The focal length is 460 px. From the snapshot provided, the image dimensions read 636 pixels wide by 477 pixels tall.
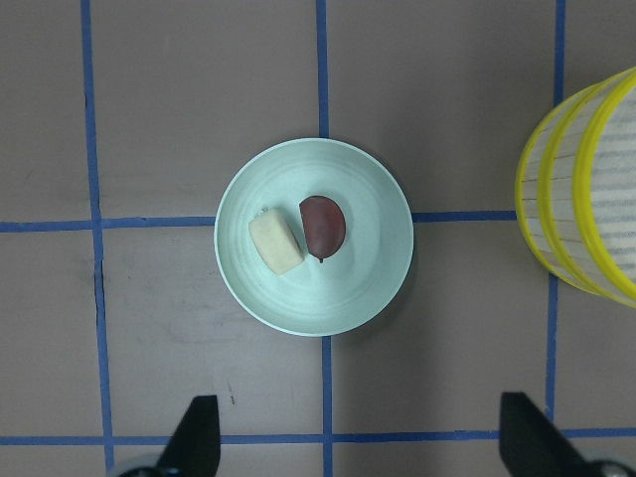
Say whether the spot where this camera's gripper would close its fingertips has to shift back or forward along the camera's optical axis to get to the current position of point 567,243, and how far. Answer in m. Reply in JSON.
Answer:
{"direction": "forward", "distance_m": 0.232}

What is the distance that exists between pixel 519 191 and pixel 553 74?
0.423ft

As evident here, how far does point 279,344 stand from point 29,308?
0.895 feet

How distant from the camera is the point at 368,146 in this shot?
47.9 cm

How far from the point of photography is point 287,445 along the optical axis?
50.4 centimetres

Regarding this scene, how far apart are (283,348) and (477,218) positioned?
24.8 centimetres

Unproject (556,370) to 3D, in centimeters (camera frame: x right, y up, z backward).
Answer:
(25.3, -14.3, -49.7)

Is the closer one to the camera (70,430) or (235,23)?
(235,23)

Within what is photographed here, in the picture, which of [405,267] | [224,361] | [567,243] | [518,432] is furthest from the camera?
[224,361]

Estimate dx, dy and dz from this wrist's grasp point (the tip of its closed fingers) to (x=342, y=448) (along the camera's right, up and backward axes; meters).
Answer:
(0.010, -0.173, -0.344)

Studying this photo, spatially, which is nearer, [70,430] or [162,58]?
[162,58]

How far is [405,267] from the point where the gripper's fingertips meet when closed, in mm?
314

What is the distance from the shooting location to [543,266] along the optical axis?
1.598ft

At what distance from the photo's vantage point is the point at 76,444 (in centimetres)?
50.6

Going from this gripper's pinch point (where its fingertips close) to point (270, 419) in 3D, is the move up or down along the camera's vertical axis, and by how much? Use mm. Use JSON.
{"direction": "down", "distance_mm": 141}

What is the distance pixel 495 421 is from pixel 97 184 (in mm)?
497

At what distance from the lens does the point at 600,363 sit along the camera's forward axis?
496mm

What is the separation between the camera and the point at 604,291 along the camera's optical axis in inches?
15.37

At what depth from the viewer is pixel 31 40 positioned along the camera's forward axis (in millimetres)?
473

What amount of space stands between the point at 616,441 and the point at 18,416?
0.659 m

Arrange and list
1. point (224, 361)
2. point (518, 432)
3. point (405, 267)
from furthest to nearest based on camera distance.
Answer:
point (224, 361) > point (405, 267) > point (518, 432)

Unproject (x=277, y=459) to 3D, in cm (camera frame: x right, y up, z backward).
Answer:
(-4.9, -24.5, -50.6)

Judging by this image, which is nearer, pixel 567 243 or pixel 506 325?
pixel 567 243

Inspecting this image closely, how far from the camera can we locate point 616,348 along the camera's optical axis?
0.494 m

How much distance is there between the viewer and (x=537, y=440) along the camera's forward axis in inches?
4.77

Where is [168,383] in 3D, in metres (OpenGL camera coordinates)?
(-0.168, -0.158, -0.500)

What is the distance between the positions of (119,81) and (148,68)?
33 millimetres
